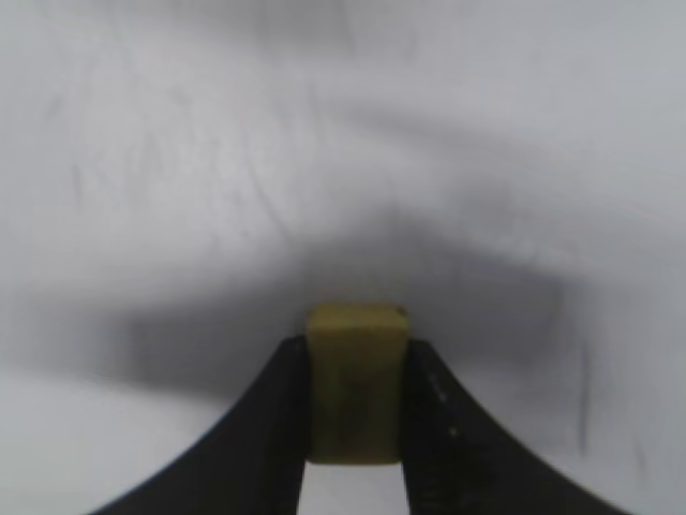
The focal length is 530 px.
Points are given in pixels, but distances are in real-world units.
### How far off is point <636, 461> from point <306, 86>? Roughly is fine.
Just about 12 centimetres.

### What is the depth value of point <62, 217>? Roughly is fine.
Roughly 11 centimetres.

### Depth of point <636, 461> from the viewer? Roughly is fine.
14 centimetres from the camera.

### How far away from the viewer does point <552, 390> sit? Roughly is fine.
It's roughly 13 centimetres from the lens.

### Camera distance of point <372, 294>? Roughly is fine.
Looks like 12 centimetres.

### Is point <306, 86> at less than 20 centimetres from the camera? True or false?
true

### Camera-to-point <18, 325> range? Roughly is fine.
Roughly 12 centimetres from the viewpoint.

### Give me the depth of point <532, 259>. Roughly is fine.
That's 12 centimetres.

